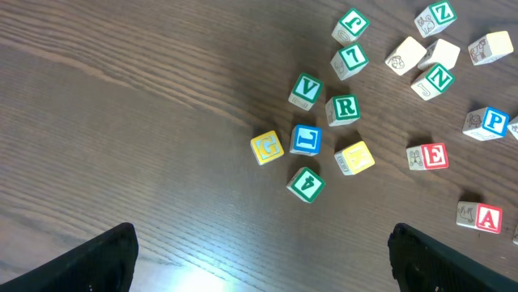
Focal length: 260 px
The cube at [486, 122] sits 31.7 centimeters from the camera.
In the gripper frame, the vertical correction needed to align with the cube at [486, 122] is 4.1 centimeters down.
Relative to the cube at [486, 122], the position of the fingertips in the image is lower.
